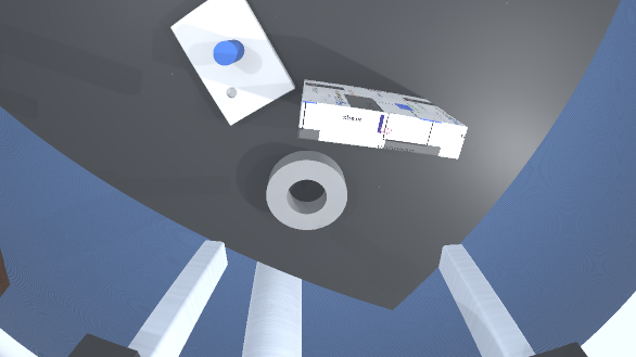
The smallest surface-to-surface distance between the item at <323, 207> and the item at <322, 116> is 3.5 cm.
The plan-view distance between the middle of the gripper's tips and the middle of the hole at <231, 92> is 8.8 cm.
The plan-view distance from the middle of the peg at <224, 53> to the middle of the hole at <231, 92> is 3.1 cm.
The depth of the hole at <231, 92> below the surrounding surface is 0.4 cm.
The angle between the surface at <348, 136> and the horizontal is 0 deg.
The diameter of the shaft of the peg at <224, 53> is 1.6 cm.
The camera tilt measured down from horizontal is 62 deg.
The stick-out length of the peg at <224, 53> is 2.3 cm.
